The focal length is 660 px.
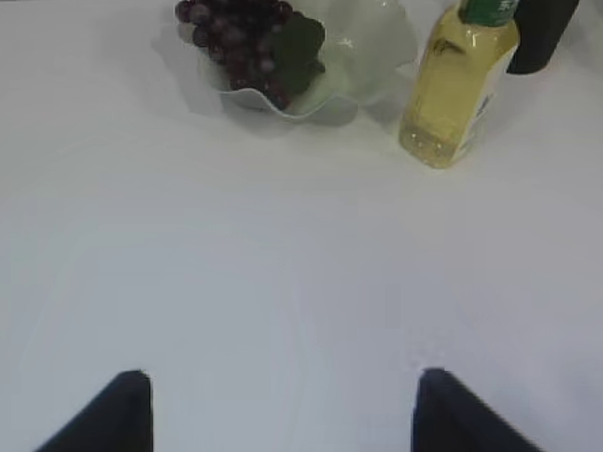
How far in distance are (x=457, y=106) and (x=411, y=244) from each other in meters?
0.118

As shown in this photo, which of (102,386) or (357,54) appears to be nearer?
(102,386)

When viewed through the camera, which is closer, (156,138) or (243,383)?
(243,383)

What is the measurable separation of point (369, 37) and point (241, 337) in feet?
1.117

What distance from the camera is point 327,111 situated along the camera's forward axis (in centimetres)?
62.7

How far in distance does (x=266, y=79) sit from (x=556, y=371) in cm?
33.4

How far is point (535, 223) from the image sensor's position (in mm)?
581

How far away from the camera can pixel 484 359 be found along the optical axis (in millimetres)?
500

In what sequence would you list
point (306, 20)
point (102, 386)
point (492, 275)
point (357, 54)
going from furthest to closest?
1. point (357, 54)
2. point (306, 20)
3. point (492, 275)
4. point (102, 386)

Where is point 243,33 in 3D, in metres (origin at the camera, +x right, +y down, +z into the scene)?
(-0.051, -0.167, 0.581)

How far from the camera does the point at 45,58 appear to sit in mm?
641

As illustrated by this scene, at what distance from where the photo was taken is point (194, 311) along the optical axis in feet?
1.636

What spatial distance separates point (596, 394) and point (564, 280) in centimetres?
9.6

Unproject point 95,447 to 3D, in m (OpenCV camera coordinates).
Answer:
(-0.028, 0.030, 0.088)

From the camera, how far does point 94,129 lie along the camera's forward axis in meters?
0.595

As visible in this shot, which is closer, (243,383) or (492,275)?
(243,383)

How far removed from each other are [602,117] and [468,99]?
201 millimetres

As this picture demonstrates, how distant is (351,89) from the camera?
0.644 meters

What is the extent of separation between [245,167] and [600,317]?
1.025 feet

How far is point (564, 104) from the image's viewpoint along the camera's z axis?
67.2cm

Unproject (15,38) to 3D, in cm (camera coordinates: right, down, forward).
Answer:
(-28.1, -18.4, 65.3)

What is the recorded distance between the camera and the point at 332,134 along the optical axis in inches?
24.41

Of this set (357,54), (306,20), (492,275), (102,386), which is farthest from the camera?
(357,54)
